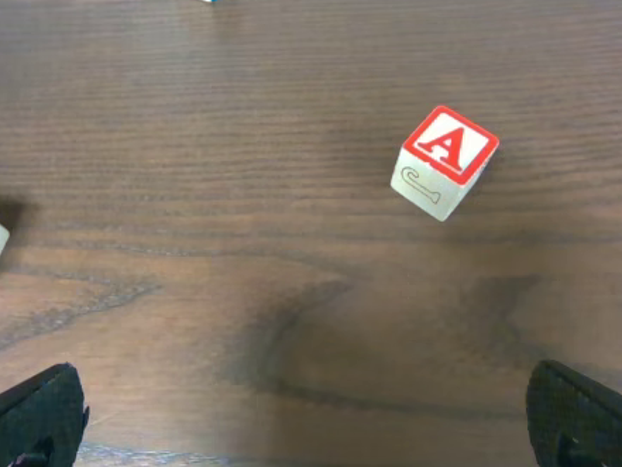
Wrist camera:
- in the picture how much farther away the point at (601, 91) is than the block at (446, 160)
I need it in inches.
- 2.2 inches.
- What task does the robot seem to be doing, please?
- Apparently picking up a lettered block
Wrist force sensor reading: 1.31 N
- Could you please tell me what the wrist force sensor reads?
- 1.31 N
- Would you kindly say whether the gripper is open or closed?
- Open
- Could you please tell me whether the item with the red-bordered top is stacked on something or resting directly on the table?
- Resting directly on the table
